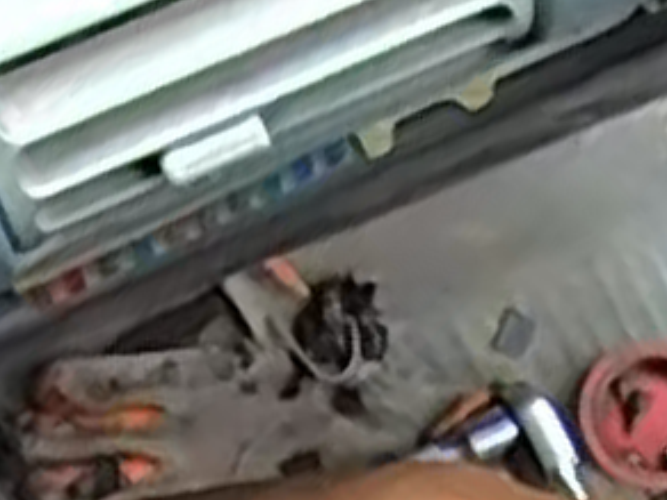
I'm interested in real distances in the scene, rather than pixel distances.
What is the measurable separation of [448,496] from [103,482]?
48.6cm

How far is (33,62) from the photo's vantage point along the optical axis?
1.049 feet

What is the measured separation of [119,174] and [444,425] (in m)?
0.61

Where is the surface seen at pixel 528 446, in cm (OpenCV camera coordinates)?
(9.9, 9.9, 92.2)

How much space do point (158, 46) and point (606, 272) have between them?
682 millimetres

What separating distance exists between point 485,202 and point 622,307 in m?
0.09

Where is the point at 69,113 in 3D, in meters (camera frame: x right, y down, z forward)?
(-0.046, -0.024, 0.321)

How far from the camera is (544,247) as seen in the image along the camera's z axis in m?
0.97

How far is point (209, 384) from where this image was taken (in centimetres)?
94.2

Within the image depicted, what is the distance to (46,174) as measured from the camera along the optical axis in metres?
0.32

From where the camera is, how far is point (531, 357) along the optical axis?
94.7cm

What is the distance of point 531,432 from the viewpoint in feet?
3.02

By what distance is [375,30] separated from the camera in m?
0.34

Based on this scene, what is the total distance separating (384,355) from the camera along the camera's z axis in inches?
37.41

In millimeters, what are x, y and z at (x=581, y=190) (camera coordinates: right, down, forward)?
(134, -32, 985)

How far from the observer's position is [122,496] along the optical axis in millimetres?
920
